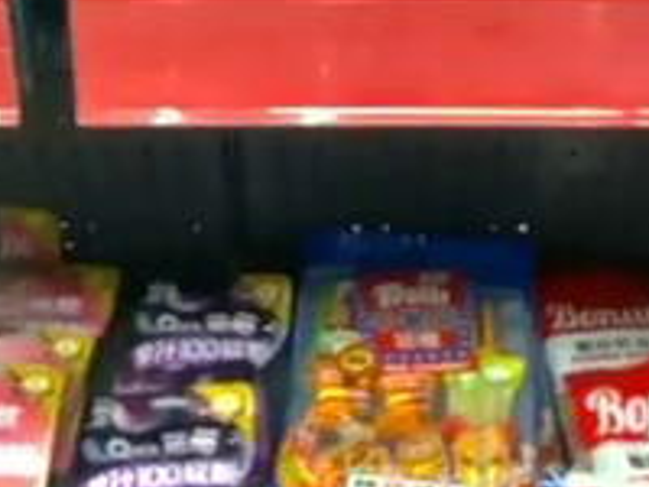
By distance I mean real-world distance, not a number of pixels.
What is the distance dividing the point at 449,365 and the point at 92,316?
9.46 inches

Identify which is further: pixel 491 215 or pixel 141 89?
pixel 491 215

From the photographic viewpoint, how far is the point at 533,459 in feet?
2.04

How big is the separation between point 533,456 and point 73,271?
34.1cm

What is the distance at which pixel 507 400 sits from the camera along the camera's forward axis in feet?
2.13

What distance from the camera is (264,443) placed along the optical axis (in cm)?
65.1

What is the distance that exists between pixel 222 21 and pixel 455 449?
38.6cm

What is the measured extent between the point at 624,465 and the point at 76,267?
38.9 cm

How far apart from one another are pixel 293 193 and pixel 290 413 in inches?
6.36

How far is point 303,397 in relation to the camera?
648 millimetres

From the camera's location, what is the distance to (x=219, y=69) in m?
0.30

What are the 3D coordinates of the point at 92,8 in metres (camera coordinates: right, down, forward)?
(-0.065, -0.066, 0.300)

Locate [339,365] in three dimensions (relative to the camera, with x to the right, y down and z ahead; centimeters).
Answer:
(0.9, 7.7, 66.3)

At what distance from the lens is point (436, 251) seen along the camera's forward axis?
73.4 centimetres

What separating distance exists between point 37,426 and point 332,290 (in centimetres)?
20.5

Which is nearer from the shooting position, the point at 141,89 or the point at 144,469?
the point at 141,89

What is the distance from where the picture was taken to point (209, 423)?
65.9 centimetres

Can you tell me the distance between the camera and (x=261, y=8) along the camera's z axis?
298 millimetres

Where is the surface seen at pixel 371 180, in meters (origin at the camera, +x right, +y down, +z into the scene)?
(0.032, -0.042, 0.720)

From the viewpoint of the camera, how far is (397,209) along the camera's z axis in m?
0.74
